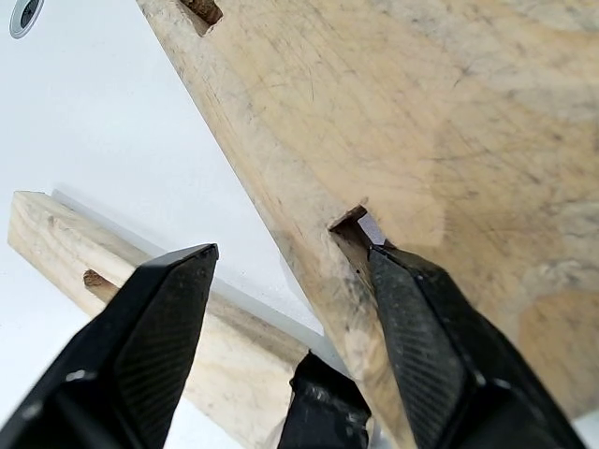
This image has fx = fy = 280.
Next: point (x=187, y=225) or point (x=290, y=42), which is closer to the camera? Point (x=290, y=42)
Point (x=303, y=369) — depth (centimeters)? Approximately 11 cm
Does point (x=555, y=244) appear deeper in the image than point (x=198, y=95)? No
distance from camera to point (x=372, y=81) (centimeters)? Approximately 10 cm
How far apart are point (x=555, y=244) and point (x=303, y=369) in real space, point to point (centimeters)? Approximately 9 cm
